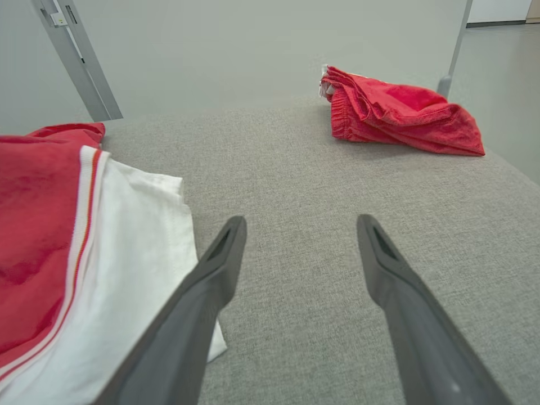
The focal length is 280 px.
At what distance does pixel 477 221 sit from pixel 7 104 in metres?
0.962

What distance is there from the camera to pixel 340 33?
70.1cm

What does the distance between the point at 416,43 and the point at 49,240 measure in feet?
3.023

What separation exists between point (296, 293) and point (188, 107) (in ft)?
2.298

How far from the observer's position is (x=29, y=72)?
0.650 metres

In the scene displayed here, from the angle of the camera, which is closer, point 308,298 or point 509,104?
point 308,298

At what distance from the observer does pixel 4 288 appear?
15.8 cm

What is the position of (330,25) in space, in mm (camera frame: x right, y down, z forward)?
(152, -447, 686)

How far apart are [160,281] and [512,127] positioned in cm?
178.3

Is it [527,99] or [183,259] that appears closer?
[183,259]

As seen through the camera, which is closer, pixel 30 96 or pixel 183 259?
pixel 183 259

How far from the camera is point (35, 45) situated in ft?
2.037

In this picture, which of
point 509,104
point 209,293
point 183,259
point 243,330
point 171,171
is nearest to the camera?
point 209,293

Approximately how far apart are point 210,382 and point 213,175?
17.3cm

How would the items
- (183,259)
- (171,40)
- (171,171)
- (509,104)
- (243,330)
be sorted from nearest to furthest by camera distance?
1. (243,330)
2. (183,259)
3. (171,171)
4. (171,40)
5. (509,104)

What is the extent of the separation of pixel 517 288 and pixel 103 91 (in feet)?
2.788

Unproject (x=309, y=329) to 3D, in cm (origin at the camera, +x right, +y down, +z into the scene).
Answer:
(2.3, 7.4, 16.0)

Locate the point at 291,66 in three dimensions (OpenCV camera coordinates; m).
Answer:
(0.058, -0.361, 0.736)

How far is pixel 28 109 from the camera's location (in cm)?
69.9

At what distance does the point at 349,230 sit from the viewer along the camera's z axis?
208 mm

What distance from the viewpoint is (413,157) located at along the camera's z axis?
0.900 ft

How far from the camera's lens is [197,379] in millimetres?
68

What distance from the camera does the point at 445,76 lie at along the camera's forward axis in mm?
821
